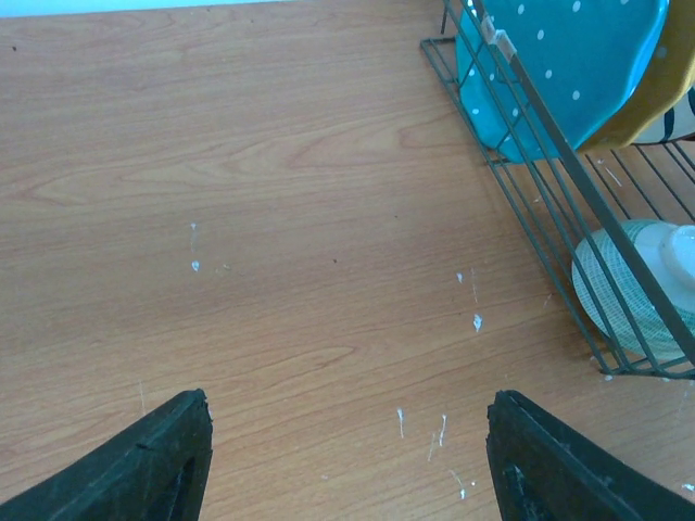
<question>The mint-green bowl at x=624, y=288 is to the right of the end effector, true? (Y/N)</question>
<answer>Y</answer>
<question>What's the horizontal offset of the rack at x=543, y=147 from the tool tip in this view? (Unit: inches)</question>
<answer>Right 5.6 in</answer>
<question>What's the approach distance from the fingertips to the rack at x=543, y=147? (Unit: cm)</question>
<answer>24.4 cm</answer>
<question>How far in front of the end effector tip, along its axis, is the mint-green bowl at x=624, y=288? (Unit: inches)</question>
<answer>7.5 in</answer>
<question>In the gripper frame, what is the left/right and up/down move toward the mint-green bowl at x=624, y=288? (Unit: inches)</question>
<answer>Right 7.6 in / down 2.7 in</answer>
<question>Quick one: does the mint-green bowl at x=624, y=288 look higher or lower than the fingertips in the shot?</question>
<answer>Higher</answer>
